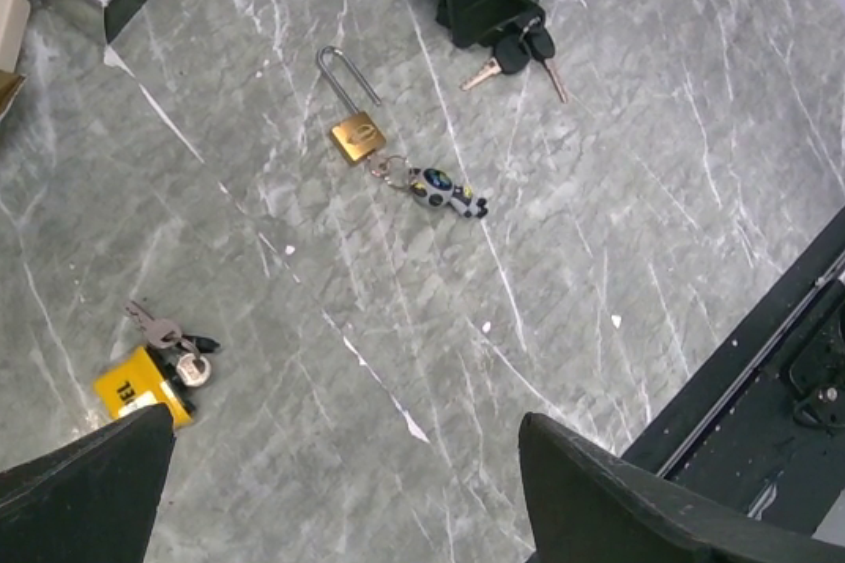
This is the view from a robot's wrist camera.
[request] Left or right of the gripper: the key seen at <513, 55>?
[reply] Right
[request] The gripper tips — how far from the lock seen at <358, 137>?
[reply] 304 mm
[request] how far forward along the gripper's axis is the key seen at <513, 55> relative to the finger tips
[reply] 381 mm
